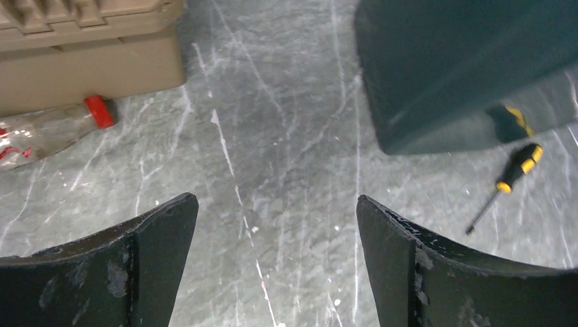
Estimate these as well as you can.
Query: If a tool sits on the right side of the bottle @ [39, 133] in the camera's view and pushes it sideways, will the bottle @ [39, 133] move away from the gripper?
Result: yes
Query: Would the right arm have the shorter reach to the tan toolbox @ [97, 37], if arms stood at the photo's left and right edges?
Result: no
